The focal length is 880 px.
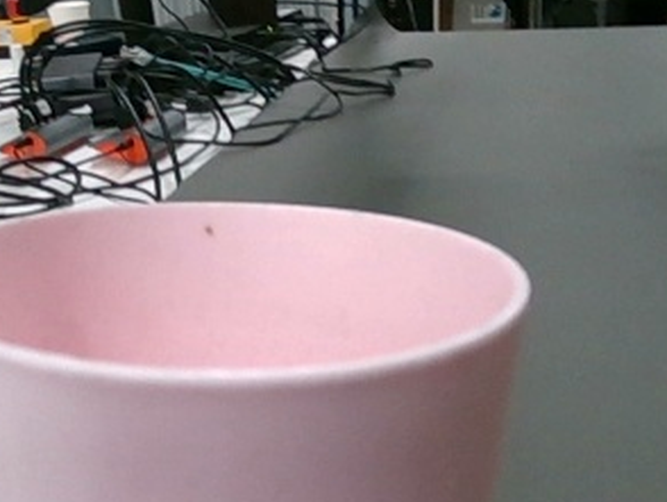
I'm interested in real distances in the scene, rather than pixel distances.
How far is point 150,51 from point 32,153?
0.765ft

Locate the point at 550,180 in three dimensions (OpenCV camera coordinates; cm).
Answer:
(17.5, -5.7, 71.9)

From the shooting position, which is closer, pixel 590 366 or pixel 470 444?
pixel 470 444

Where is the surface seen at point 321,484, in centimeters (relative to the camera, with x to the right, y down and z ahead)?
(-0.1, 2.6, 10.0)

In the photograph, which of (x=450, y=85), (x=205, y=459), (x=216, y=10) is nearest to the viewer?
(x=205, y=459)

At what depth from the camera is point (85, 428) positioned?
3.74 inches

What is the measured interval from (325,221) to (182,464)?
0.258 feet

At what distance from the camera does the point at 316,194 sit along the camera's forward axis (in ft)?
2.37

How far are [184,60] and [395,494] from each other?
100.4cm

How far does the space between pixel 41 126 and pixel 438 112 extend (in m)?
0.42

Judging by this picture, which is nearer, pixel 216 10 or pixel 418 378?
pixel 418 378

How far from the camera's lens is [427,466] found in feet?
0.35

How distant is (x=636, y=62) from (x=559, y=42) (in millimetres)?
191

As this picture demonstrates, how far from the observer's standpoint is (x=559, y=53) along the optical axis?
120.0 cm

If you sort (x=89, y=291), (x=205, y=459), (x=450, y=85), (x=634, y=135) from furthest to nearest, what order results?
1. (x=450, y=85)
2. (x=634, y=135)
3. (x=89, y=291)
4. (x=205, y=459)

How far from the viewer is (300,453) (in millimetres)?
97

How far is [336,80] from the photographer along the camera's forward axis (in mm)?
1101

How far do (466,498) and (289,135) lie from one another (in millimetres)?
792

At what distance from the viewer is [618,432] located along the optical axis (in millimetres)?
398

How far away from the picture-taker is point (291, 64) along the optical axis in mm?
1225

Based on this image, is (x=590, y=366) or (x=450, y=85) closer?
(x=590, y=366)

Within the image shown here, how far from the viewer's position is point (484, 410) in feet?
0.38

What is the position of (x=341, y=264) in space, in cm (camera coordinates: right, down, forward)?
(0.1, 0.3, 16.7)
